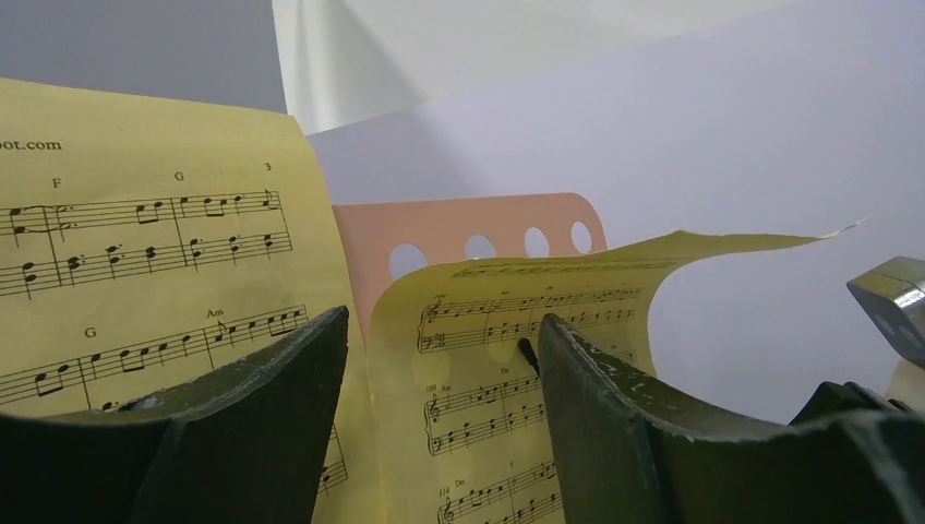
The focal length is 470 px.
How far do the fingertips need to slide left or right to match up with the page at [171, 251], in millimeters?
left 88
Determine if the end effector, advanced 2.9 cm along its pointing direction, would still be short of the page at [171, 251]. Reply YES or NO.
NO.
